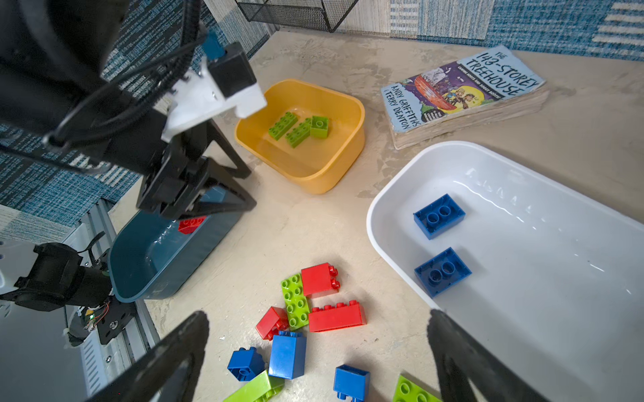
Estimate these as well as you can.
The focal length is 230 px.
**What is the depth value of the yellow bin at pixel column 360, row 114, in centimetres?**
around 36.7 cm

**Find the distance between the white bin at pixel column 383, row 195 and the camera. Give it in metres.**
around 0.278 m

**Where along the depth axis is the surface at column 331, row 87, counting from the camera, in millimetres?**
around 513 mm

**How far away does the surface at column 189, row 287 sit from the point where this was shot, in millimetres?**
around 399 mm

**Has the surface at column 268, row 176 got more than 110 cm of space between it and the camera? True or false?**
false

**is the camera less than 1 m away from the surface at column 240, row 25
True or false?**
true

